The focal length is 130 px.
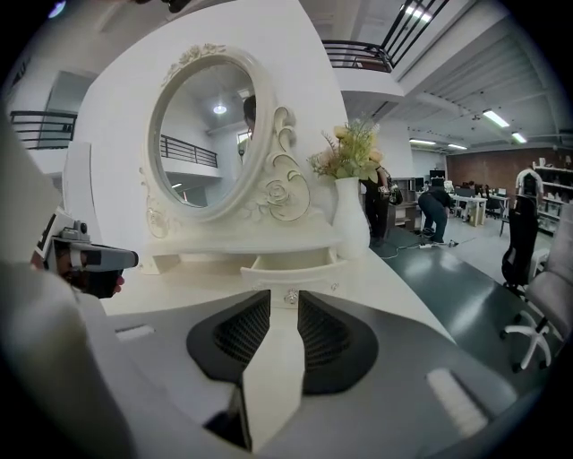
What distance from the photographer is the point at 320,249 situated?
0.27 m

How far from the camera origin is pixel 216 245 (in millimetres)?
321

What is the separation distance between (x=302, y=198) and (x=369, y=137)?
0.22m

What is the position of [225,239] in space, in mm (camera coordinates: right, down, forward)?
(-168, 39, 365)

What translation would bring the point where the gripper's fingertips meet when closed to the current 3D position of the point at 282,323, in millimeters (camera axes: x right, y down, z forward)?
(4, 97, 77)

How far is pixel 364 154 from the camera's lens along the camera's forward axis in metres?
0.25

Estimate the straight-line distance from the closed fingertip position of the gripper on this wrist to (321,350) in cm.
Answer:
5.7

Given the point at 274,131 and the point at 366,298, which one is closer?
the point at 366,298

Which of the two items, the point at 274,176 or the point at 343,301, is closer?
the point at 343,301

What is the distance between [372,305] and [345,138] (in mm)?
331

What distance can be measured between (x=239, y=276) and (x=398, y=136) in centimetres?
411.6

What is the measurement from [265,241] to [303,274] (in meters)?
0.14

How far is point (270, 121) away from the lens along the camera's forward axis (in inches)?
12.00

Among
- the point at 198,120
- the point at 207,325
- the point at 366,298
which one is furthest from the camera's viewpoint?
the point at 198,120

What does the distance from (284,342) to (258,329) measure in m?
0.11

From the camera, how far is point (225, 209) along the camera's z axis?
14.93 inches

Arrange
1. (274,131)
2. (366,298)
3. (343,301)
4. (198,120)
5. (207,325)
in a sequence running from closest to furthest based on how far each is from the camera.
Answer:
(207,325), (343,301), (366,298), (274,131), (198,120)

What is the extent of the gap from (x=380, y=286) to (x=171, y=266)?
63.1cm

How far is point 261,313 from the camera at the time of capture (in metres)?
0.09

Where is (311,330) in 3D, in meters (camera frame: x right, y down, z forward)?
(0.020, 0.078, 0.086)

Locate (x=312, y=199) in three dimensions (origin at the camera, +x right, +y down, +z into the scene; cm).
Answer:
(7.8, -7.3, 36.4)

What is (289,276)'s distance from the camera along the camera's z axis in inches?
7.84

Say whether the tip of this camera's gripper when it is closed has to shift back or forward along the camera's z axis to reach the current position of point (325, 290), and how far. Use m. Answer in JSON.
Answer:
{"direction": "forward", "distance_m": 0.090}

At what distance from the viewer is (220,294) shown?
270mm

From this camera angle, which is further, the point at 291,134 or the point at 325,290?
the point at 291,134

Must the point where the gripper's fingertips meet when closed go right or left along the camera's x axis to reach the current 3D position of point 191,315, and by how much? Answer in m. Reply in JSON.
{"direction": "left", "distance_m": 0.039}

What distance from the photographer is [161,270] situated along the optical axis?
367mm
